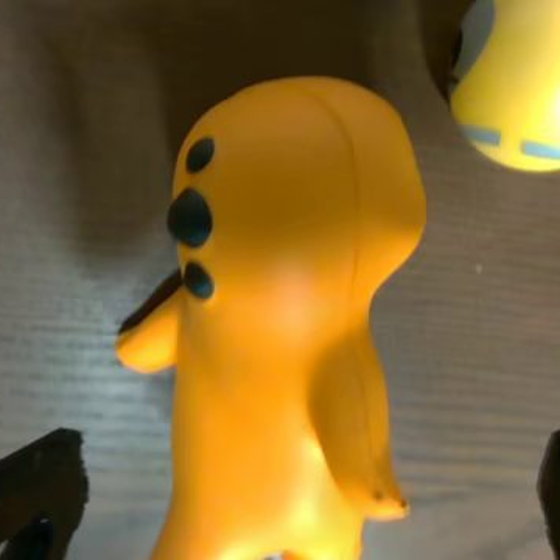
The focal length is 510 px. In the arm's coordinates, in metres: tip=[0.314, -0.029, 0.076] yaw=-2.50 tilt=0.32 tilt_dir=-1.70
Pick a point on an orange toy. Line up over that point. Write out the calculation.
Orange toy: at (296, 218)
Spot straight below the gripper: (277, 399)
Error right in the image: about 0.005 m
Error up in the image: about 0.043 m
Image right, in the arm's axes = (cos(yaw), sin(yaw)) = (cos(-2.50), sin(-2.50)) = (-0.801, -0.598)
Image up, in the arm's axes = (-sin(yaw), cos(yaw)) = (0.598, -0.801)
Move = error right * image right + error up * image up = 0.005 * (-0.801, -0.598) + 0.043 * (0.598, -0.801) = (0.022, -0.037) m
New position = tip + move = (0.314, -0.029) + (0.022, -0.037) = (0.336, -0.066) m
Length of the move = sqrt(0.022^2 + (-0.037)^2) = 0.043 m
Lined up already (within 0.02 m)? 0.043 >= 0.02, so no
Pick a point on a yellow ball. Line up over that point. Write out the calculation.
Yellow ball: at (559, 72)
Spot straight below the gripper: (277, 399)
Error right in the image: about 0.072 m
Error up in the image: about 0.077 m
Image right, in the arm's axes = (cos(yaw), sin(yaw)) = (cos(-2.50), sin(-2.50)) = (-0.801, -0.598)
Image up, in the arm's axes = (-sin(yaw), cos(yaw)) = (0.598, -0.801)
Move = error right * image right + error up * image up = 0.072 * (-0.801, -0.598) + 0.077 * (0.598, -0.801) = (-0.012, -0.105) m
New position = tip + move = (0.314, -0.029) + (-0.012, -0.105) = (0.302, -0.134) m
Length of the move = sqrt((-0.012)^2 + (-0.105)^2) = 0.106 m
Lined up already (within 0.02 m)? 0.106 >= 0.02, so no
